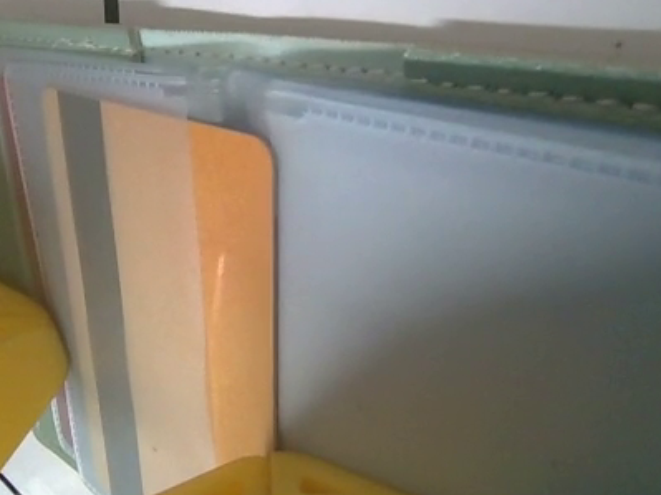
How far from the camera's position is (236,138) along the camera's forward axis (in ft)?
0.26

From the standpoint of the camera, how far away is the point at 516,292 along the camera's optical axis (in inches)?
2.51

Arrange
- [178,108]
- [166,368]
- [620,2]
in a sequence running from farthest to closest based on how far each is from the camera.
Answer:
[166,368] → [178,108] → [620,2]

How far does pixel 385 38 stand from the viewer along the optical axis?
0.07 meters

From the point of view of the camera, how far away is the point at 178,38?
91 millimetres

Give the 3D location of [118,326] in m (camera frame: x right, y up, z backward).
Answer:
(-0.037, -0.014, -0.112)

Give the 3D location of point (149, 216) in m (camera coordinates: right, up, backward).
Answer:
(-0.027, 0.005, -0.096)

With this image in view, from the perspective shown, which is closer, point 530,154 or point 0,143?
point 530,154

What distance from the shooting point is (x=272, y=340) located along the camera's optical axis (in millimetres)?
87

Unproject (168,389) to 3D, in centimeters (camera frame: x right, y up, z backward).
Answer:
(-2.7, -2.4, -10.7)

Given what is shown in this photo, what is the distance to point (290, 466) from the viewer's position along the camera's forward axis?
85 millimetres

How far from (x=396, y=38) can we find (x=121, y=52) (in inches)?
1.85

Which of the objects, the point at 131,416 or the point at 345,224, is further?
the point at 131,416

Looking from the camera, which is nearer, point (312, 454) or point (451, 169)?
point (451, 169)

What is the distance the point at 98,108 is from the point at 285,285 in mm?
42

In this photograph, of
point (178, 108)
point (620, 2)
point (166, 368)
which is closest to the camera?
point (620, 2)

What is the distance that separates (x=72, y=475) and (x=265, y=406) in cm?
9.9

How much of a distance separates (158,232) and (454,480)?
5.3 centimetres

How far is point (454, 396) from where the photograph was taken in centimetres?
7.2

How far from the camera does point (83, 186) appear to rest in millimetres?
106

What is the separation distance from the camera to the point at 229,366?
3.69 inches
